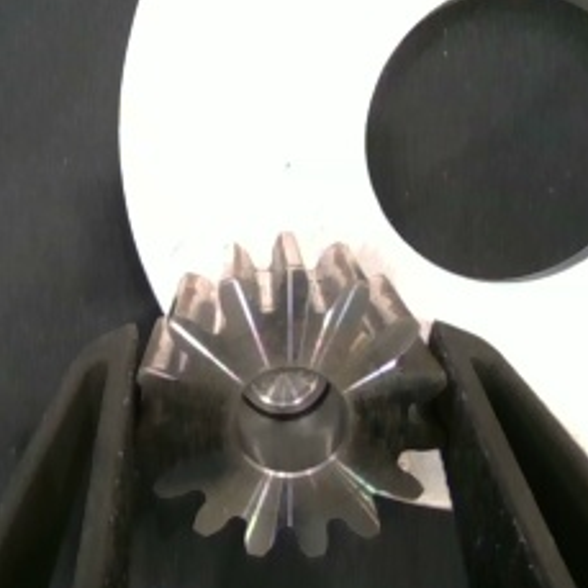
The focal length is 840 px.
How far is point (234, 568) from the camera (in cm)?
17.1
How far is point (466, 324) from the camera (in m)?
0.150
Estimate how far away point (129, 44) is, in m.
0.142
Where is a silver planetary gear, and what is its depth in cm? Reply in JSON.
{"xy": [288, 376], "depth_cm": 10.9}
